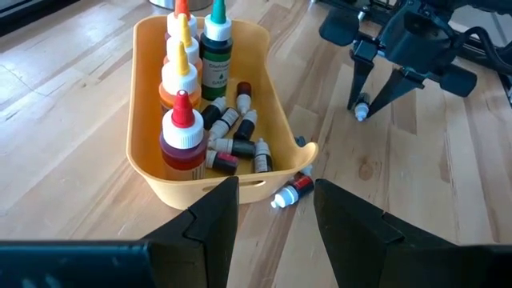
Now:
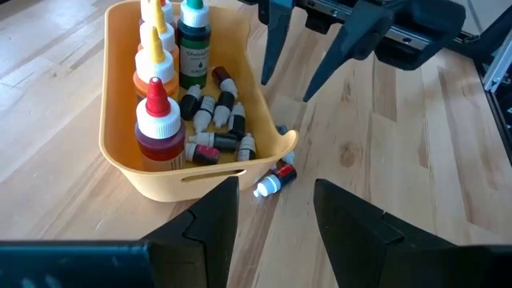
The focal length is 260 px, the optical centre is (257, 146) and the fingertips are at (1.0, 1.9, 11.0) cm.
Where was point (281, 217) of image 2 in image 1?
[298, 228]
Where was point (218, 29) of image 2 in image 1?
[239, 42]
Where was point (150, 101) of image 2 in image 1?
[176, 112]
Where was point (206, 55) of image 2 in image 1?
[226, 67]
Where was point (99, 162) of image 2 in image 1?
[123, 168]
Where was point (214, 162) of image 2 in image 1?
[232, 171]
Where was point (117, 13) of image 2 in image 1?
[144, 27]
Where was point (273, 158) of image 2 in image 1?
[291, 171]
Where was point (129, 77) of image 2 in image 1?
[154, 88]
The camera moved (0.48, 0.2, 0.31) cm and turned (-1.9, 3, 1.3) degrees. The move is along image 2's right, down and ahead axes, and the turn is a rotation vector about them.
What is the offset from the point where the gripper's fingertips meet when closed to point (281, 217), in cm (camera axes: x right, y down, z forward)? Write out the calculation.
Same point in image 1: (298, 228)
Lens distortion: small
Corrected for the turn = (298, 228) rotated by (1.9, -3, -1.3) degrees = (286, 217)
Disparity in x = 286 − 281 = 5 px, too small to triangulate
Depth ≈ 25.2 cm
Right of the camera = (x − centre x) × depth ÷ focal length = (281 − 257) × 25.2 ÷ 260 = 2.3 cm
Down from the camera = (y − centre y) × depth ÷ focal length = (217 − 146) × 25.2 ÷ 260 = 6.9 cm
Offset = (right, down, depth) − fingertips = (2.3, 6.9, 25.2) − (1.0, 1.9, 11.0) = (1.3, 5.0, 14.2) cm
Between the fingers? no
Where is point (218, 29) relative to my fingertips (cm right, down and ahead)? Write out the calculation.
Same point in image 1: (239, 42)
Lens distortion: small
Corrected for the turn = (239, 42) rotated by (1.9, -3, -1.3) degrees = (222, 32)
Disparity in x = 222 − 218 = 4 px, too small to triangulate
Depth ≈ 28.8 cm
Right of the camera ≈ -4.4 cm
Down from the camera ≈ -13.1 cm
Offset = (right, down, depth) − fingertips = (-4.4, -13.1, 28.8) − (1.0, 1.9, 11.0) = (-5.4, -15.0, 17.8) cm
Between the fingers? no
